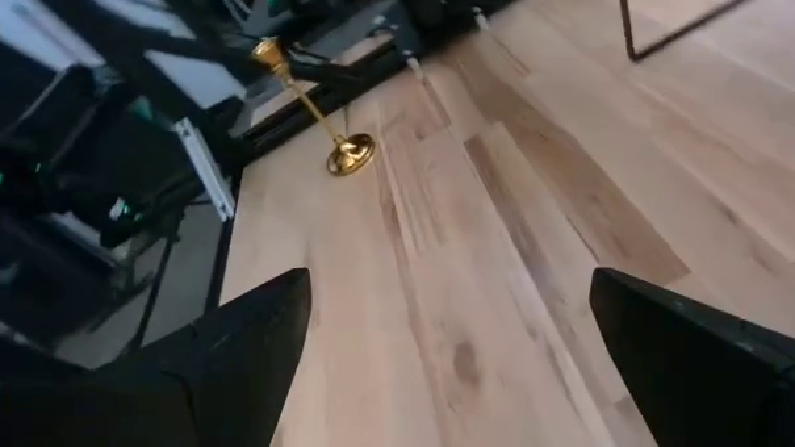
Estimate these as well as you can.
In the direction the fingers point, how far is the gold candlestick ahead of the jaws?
Ignoring sideways offset, the gold candlestick is ahead of the fingertips along the tool axis by 40.8 cm.
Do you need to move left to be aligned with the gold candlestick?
Yep
